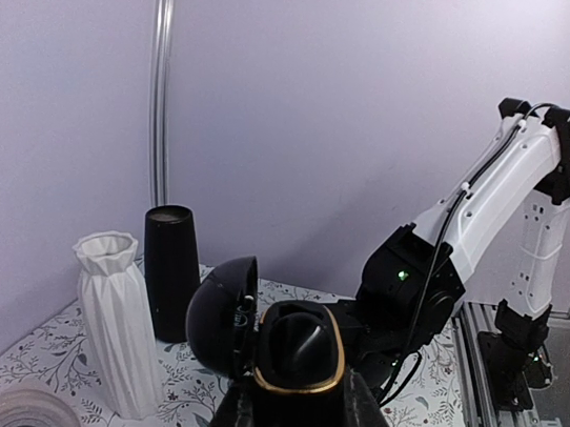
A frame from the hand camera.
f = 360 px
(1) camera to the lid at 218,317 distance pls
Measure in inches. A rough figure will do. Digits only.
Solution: 4
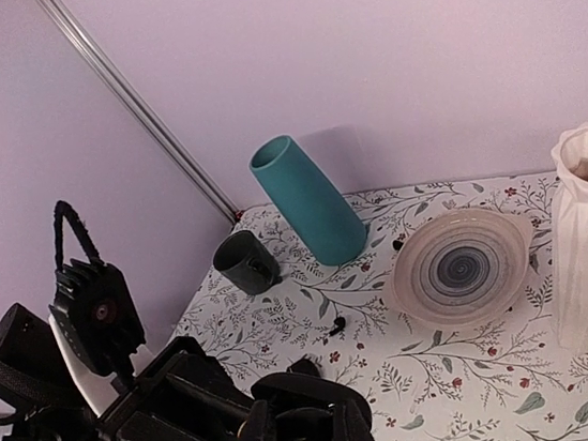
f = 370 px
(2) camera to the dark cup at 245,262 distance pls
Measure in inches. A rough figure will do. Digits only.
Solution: 23
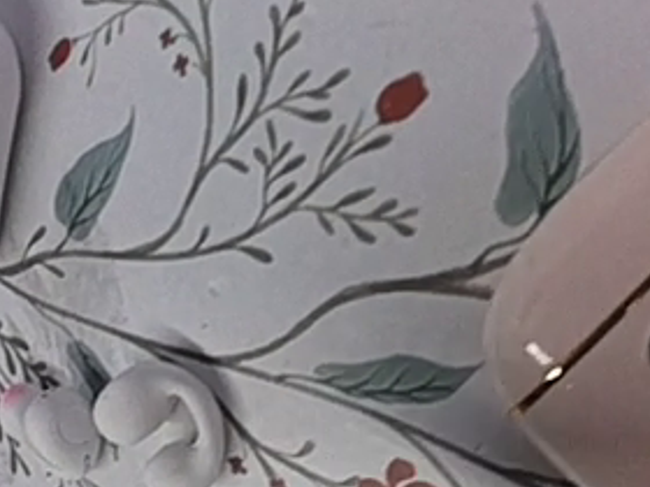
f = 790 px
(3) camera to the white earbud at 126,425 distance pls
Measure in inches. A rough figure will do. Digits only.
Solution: 6
